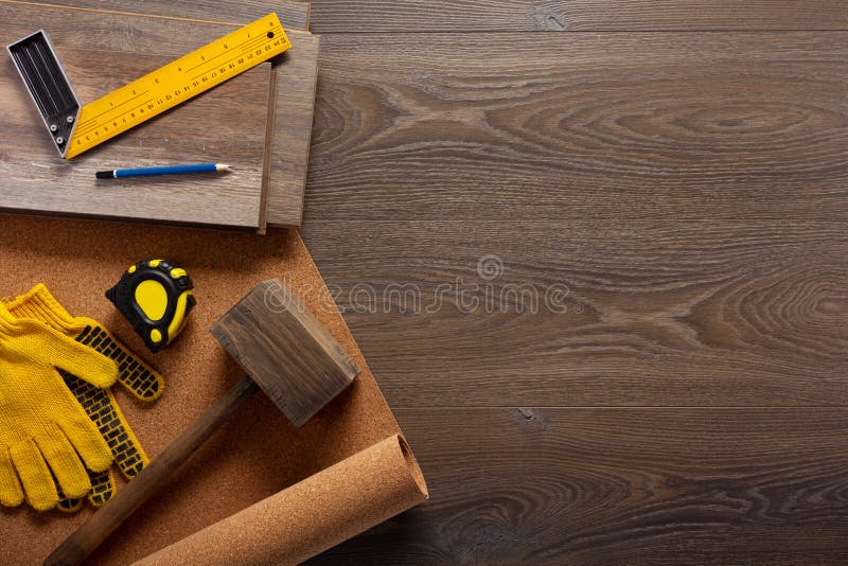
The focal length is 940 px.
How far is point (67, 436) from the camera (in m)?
0.963
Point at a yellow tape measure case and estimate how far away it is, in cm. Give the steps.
Location: (155, 300)
Endpoints: (142, 262), (169, 343)
Span in pixels = √((169 - 142)² + (343 - 262)²) = 85 px
Actual span ≈ 8.6 cm
Distance = focal length × actual span / span in pixels = 940 × 8.6 / 85 = 95.1 cm
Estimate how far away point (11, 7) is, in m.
0.968
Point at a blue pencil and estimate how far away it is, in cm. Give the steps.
Location: (161, 171)
Endpoints: (96, 175), (229, 166)
Span in pixels = √((229 - 96)² + (175 - 166)²) = 133 px
Actual span ≈ 13.5 cm
Distance = focal length × actual span / span in pixels = 940 × 13.5 / 133 = 95.4 cm
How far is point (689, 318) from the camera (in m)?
1.031
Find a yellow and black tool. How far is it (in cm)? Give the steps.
Location: (139, 91)
Endpoints: (37, 106), (289, 47)
Span in pixels = √((289 - 37)² + (106 - 47)²) = 259 px
Actual span ≈ 26.6 cm
Distance = focal length × actual span / span in pixels = 940 × 26.6 / 259 = 96.5 cm
